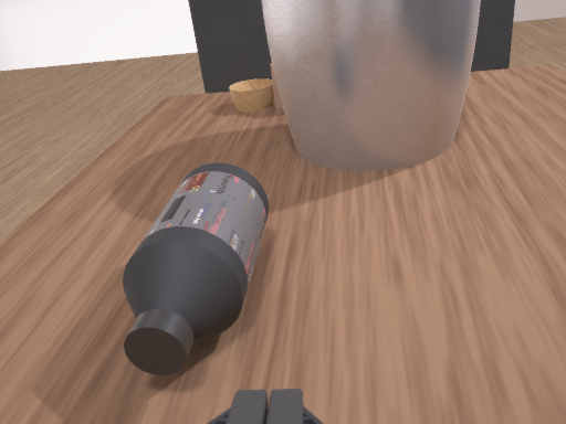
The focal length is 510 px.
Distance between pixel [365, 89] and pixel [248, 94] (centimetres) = 28.0 cm
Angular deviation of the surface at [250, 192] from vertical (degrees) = 36°
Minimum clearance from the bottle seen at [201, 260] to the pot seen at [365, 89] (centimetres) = 12.9 cm
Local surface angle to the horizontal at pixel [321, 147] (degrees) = 78°
